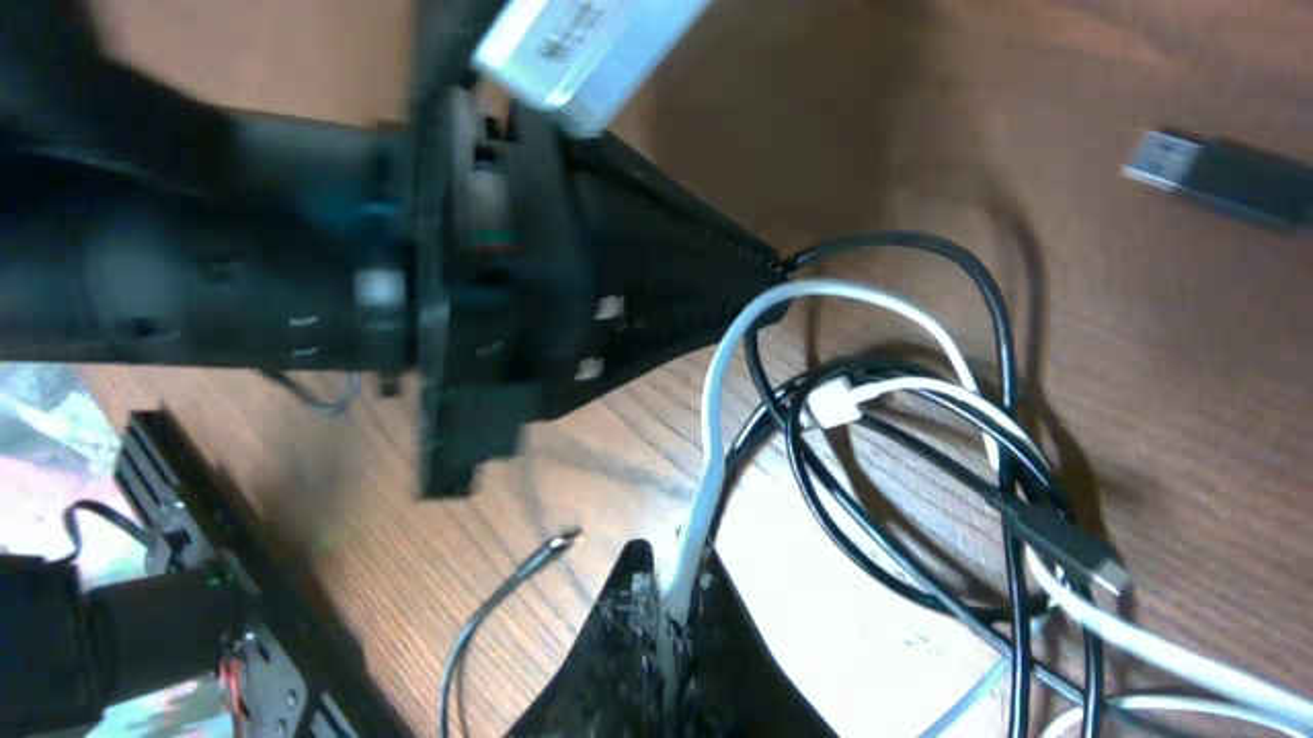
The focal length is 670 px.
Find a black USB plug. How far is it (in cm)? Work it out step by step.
Pixel: (1252, 183)
Edge pixels: (1214, 207), (1233, 144)
Span in the image = sqrt((1233 - 1214)^2 + (207 - 144)^2) = 66 px
Physical span ≈ 1.7 cm
Depth = focal length * physical span / span in the image = 670 * 1.7 / 66 = 17.3 cm
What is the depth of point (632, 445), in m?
0.272
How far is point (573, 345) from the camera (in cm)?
13.3
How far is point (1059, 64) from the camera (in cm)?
19.4
